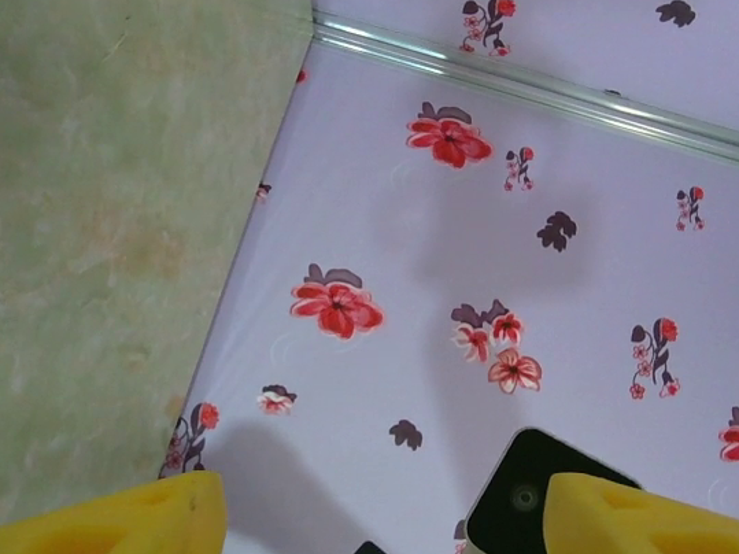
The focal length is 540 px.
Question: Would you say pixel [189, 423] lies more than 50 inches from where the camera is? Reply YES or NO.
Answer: NO

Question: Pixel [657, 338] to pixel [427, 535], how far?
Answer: Approximately 15.5 inches.

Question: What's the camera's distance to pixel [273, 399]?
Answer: About 25.9 inches.

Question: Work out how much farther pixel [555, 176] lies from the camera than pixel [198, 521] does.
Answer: Pixel [555, 176] sits 26.0 inches further back.

